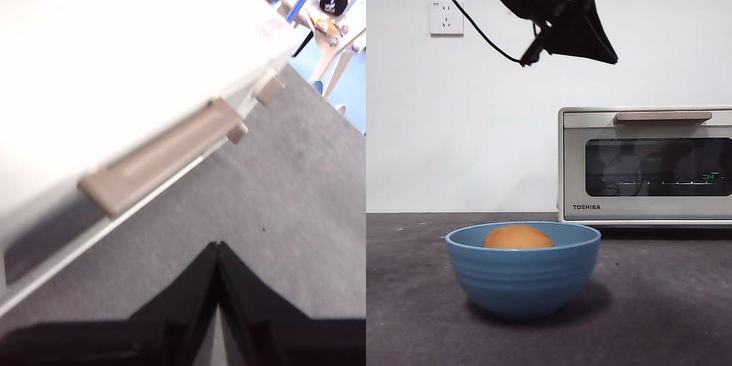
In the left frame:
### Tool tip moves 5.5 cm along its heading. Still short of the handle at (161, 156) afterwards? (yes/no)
Yes.

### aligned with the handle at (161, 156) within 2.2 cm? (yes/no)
No.

